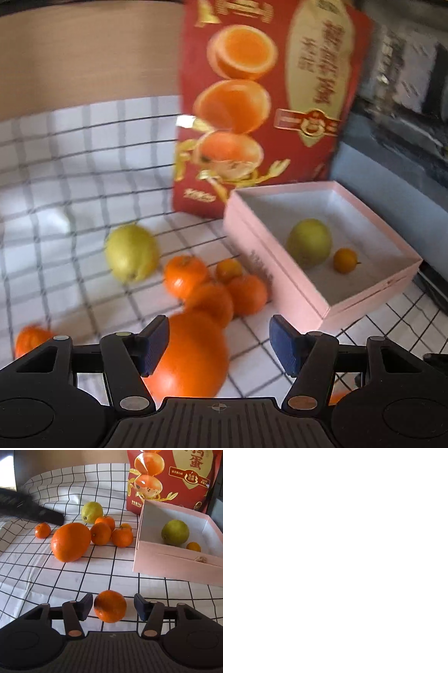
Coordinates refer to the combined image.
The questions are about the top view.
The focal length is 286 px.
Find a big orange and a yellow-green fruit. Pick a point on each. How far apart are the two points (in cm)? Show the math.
Big orange: at (191, 359), depth ≈ 18.4 cm
Yellow-green fruit: at (131, 251), depth ≈ 27.3 cm
Difference in the image plane ≈ 9.8 cm
Depth difference = 27.3 − 18.4 = 8.9 cm
Distance = √(difference in the image plane² + depth difference²) = √(9.8² + 8.9²) = 13.2 cm
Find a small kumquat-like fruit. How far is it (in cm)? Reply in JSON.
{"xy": [346, 260], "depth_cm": 34.4}
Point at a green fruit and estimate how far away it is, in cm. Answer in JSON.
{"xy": [309, 242], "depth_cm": 32.7}
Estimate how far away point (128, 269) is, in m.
0.274
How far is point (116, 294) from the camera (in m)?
0.292
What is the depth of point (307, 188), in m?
0.405
